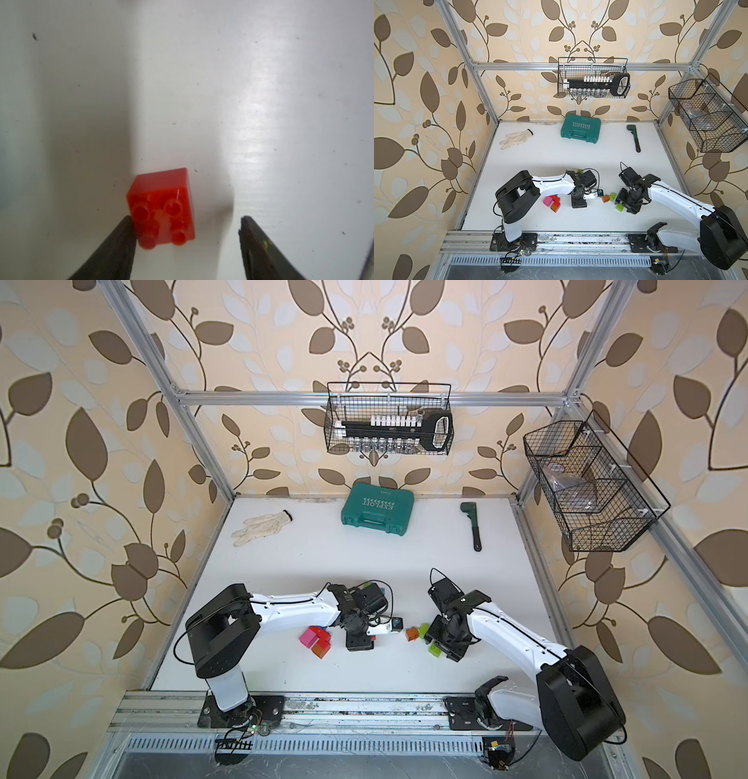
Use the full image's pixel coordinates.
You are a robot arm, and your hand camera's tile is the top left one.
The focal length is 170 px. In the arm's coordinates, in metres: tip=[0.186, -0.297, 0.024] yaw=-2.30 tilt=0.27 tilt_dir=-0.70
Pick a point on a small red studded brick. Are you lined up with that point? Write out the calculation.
Small red studded brick: pixel (161, 208)
Going straight down, the gripper lands at: (188, 224)
Gap right in the image ≈ -0.013 m
Gap up in the image ≈ 0.016 m
Image right, in the arm's axes = (cos(yaw), sin(yaw)) = (cos(-2.30), sin(-2.30)) = (-0.666, -0.746)
Image up, in the arm's axes = (-sin(yaw), cos(yaw)) = (0.746, -0.666)
Move = gap right * image right + gap up * image up = -0.013 * (-0.666, -0.746) + 0.016 * (0.746, -0.666) = (0.021, -0.001) m
Target = tip + move = (0.186, -0.297) + (0.021, -0.001) = (0.207, -0.298) m
Distance to move = sqrt(0.021^2 + (-0.001)^2) = 0.021 m
Lined up (within 0.02 m)? 0.021 >= 0.02, so no
